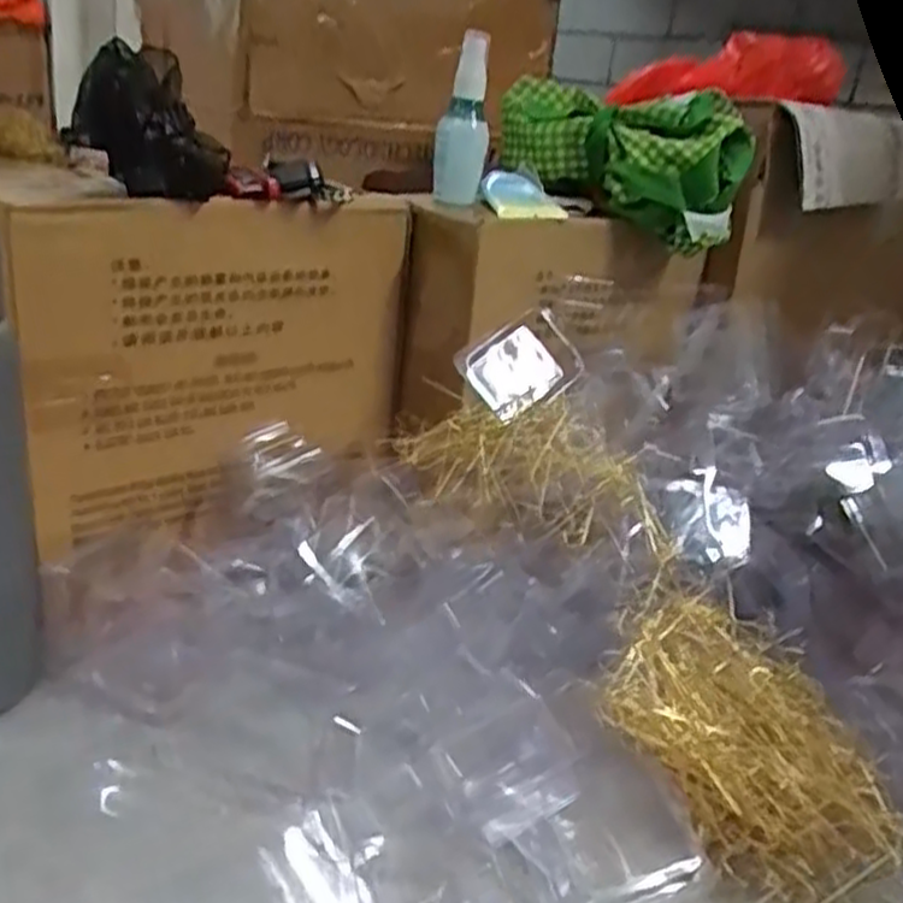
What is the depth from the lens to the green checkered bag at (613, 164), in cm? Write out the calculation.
Edges: (499, 149), (750, 169)
Physical size parallel to the image plane ≈ 20.5 cm
Size in the image = √((750 - 499)² + (169 - 149)²) = 252 px
Focal length ≈ 880 px
Distance = focal length · physical size / size in the image = 880 · 20.5 / 252 = 71.6 cm
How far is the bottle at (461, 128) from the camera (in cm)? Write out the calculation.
Edges: (468, 28), (457, 205)
Physical size parallel to the image plane ≈ 13.2 cm
Size in the image = √((468 - 457)² + (205 - 28)²) = 177 px
Distance = focal length · physical size / size in the image = 880 · 13.2 / 177 = 65.6 cm
